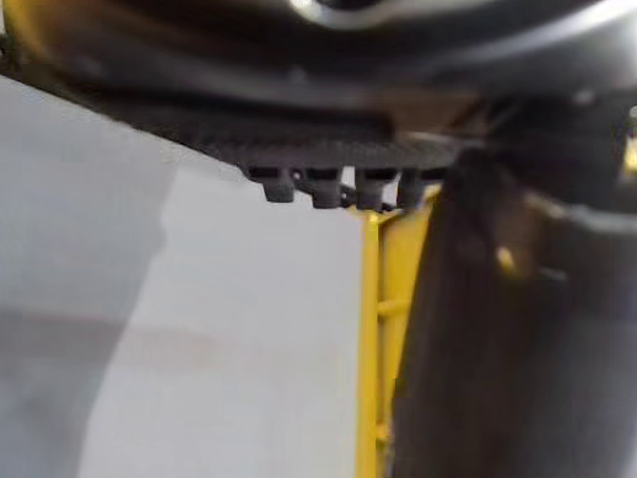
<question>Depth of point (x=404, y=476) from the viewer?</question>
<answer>6.9 centimeters</answer>
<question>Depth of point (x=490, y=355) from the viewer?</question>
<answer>5.0 centimeters</answer>
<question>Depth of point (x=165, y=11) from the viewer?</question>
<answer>4.3 centimeters</answer>
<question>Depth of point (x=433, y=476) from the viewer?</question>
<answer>6.1 centimeters</answer>
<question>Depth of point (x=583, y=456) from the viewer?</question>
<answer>4.6 centimeters</answer>
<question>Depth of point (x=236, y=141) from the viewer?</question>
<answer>6.5 centimeters</answer>
